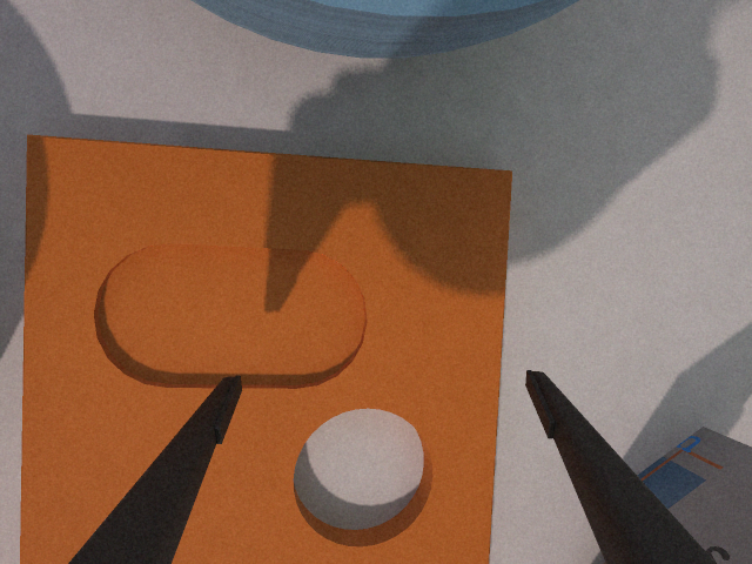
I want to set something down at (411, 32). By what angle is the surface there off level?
89 degrees
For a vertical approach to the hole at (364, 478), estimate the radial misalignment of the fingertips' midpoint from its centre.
3.2 centimetres
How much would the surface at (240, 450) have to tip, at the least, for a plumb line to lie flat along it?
90 degrees
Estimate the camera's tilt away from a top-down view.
11 degrees
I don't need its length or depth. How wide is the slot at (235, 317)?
3.7 centimetres
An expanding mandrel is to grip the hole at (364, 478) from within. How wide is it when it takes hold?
3.8 centimetres
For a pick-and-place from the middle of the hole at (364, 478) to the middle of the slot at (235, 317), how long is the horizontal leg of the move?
5.6 centimetres
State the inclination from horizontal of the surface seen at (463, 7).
0 degrees
